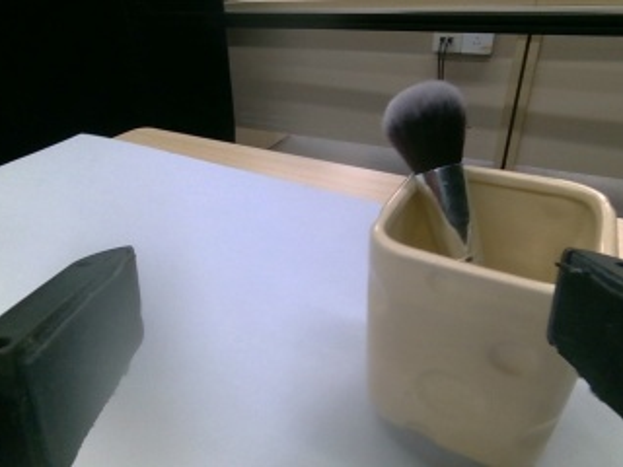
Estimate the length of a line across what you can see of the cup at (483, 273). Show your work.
True size: about 12.6 cm
Edge pixels: (432, 437), (515, 174)
Size in pixels = sqrt((515 - 432)^2 + (437 - 174)^2) = 276 px
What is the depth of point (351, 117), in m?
1.566
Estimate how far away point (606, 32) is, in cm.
81.2
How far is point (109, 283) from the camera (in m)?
0.077
